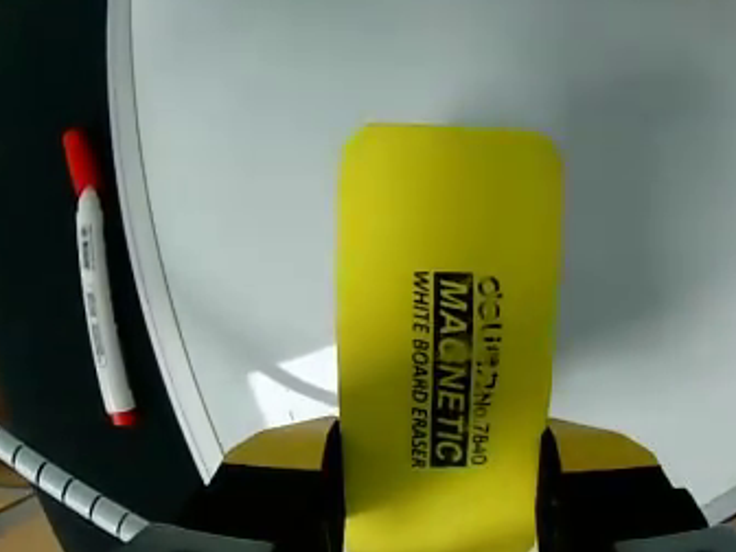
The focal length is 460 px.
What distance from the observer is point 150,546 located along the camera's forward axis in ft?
0.19

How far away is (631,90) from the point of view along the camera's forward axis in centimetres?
16.0

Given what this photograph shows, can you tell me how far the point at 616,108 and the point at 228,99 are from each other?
0.552 feet

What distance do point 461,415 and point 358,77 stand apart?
0.14 metres

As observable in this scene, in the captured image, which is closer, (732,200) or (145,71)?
(732,200)

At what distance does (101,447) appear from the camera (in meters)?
0.21

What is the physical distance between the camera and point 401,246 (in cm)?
9.0

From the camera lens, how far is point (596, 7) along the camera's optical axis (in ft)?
0.53

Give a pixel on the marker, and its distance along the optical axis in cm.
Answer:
[97, 277], 19.9 cm

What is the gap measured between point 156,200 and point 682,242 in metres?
0.23

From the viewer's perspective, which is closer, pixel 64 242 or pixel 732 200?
pixel 732 200

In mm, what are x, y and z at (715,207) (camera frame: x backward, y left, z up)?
(-154, -146, 26)

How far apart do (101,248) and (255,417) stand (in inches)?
4.32

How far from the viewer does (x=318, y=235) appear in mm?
183

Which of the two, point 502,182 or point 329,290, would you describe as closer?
point 502,182

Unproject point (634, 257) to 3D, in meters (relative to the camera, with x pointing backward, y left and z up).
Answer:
(-0.162, -0.105, 0.006)

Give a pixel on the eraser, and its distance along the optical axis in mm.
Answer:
(450, 325), 89 mm

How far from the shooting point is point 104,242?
203 millimetres

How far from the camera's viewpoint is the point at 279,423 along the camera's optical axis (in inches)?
7.41
